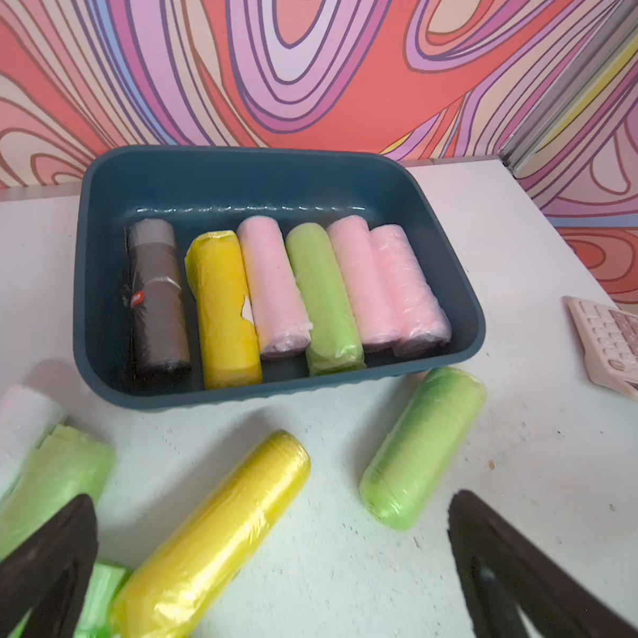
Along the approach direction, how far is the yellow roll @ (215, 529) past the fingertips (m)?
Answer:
Approximately 0.087m.
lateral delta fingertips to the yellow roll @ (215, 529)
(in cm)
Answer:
It comes to 3.5cm left.
